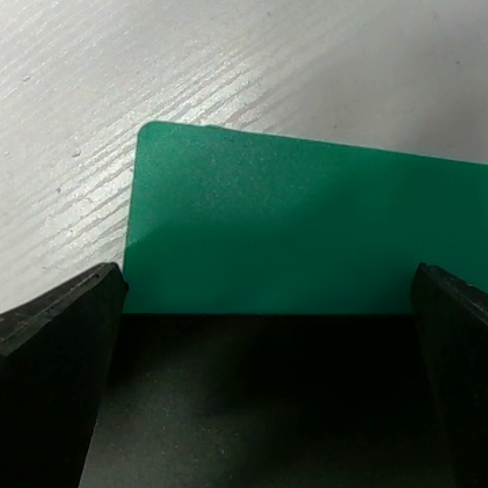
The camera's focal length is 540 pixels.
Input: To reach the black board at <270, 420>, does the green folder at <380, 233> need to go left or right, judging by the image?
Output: left
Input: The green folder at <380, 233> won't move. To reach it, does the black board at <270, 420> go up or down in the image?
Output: up
